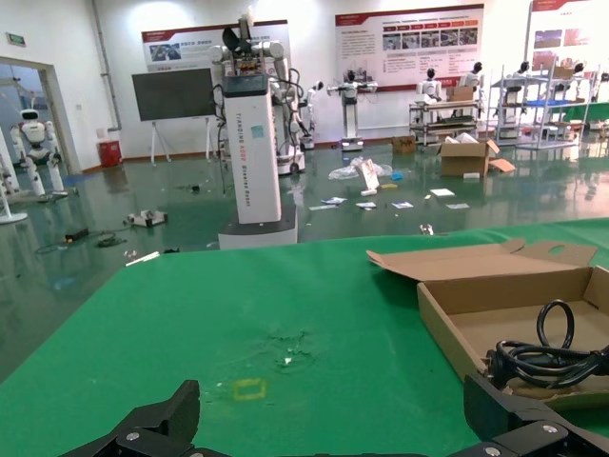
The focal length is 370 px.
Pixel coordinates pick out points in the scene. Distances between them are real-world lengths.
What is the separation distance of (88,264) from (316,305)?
273.5cm

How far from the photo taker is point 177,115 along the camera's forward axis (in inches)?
240.25

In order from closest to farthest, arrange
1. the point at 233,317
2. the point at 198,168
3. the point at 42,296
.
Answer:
the point at 233,317, the point at 42,296, the point at 198,168

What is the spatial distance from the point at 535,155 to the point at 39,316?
5538 mm

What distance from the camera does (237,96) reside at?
88.37 inches

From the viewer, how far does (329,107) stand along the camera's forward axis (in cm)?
621.7

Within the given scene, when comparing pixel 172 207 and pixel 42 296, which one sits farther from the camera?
pixel 172 207

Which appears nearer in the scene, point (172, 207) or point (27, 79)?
point (172, 207)

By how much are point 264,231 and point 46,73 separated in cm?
515.1

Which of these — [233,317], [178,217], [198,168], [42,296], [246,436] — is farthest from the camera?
[198,168]

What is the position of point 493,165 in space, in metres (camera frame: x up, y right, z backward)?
(0.731, 2.278, -4.416)

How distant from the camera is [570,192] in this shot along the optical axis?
11.188ft

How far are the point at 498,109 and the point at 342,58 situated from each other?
252.2cm

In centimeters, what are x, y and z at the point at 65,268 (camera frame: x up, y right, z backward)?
(-31.3, -175.2, -273.8)

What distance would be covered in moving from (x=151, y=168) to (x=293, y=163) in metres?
2.664

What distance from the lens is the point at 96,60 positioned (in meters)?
6.062

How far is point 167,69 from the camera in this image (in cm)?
606.2

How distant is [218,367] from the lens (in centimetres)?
46.0

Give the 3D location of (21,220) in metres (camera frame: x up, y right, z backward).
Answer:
(0.067, -2.983, -3.926)

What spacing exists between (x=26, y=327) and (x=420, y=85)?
5923 millimetres

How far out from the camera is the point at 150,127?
642.3 cm

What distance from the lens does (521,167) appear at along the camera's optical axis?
4.429 metres

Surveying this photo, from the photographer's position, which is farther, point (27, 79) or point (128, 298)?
point (27, 79)
